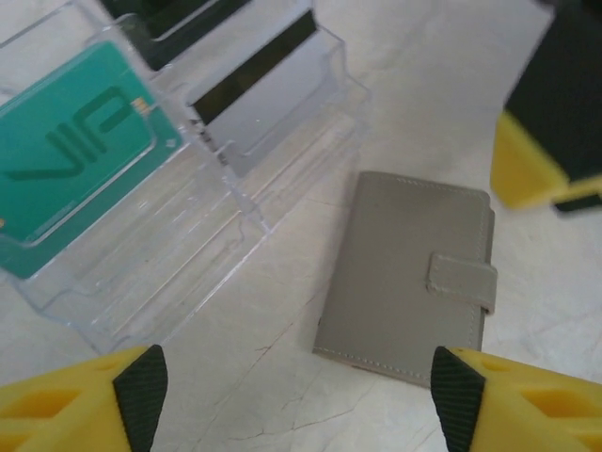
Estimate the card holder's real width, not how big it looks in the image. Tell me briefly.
The breadth of the card holder is about 3.1 inches.
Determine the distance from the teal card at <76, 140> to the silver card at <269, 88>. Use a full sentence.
As the crow flies, the teal card at <76, 140> to the silver card at <269, 88> is 3.7 inches.
